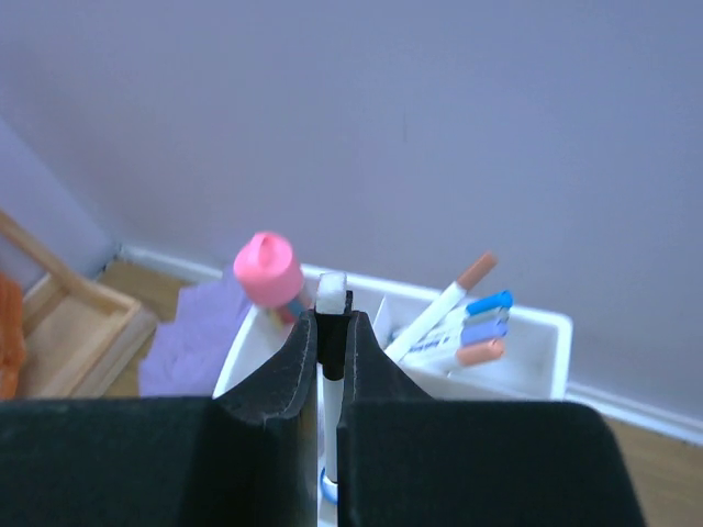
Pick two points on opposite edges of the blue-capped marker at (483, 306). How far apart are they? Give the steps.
Actual size ≈ 3.1 cm
Endpoints: (467, 312), (512, 297)
Apparent size = √((512 - 467)² + (312 - 297)²) = 47 px
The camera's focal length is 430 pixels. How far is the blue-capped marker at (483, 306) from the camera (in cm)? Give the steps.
Distance = focal length × actual size / apparent size = 430 × 3.1 / 47 = 28.4 cm
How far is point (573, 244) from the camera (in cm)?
37.1
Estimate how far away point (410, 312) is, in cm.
33.9
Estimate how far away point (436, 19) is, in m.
0.282
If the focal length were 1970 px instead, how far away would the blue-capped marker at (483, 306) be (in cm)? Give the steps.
Distance = focal length × actual size / apparent size = 1970 × 3.1 / 47 = 129.9 cm
